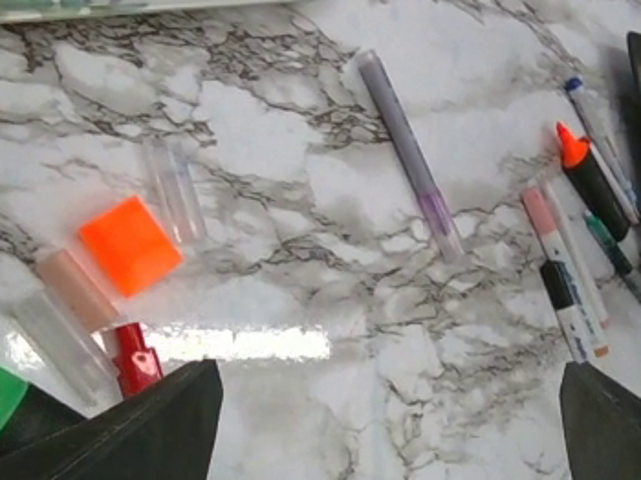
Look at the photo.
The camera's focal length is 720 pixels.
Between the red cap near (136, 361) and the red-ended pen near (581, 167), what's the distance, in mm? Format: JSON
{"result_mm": 333}
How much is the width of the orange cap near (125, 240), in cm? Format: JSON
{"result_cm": 2.6}
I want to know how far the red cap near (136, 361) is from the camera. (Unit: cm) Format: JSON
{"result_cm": 25.9}
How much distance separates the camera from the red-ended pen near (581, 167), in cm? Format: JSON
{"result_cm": 49.1}
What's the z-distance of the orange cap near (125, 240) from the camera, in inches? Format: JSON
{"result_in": 10.3}
